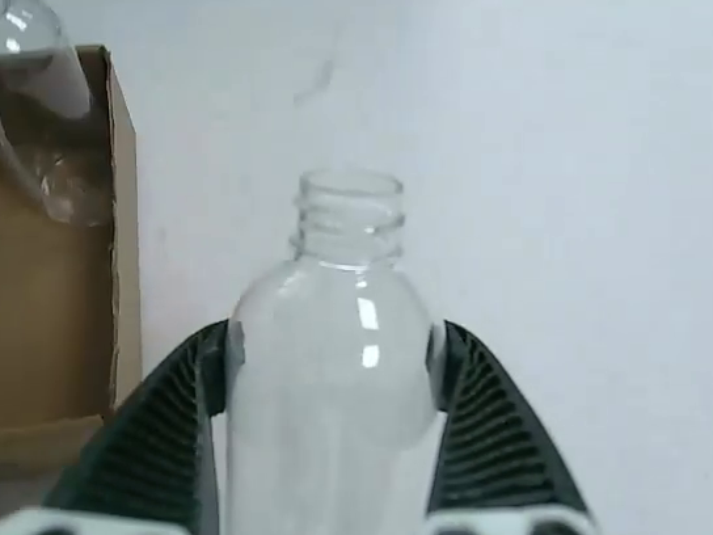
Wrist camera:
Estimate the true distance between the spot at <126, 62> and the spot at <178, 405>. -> Around 27.8 centimetres
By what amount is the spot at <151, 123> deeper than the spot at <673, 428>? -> Around 5.3 centimetres
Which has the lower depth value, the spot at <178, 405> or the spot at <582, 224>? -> The spot at <178, 405>
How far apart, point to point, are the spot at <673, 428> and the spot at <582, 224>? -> Around 10.9 centimetres
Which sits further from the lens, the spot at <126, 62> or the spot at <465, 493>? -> The spot at <126, 62>
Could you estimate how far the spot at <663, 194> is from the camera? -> Around 32.8 centimetres
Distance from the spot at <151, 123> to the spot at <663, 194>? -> Around 27.6 centimetres
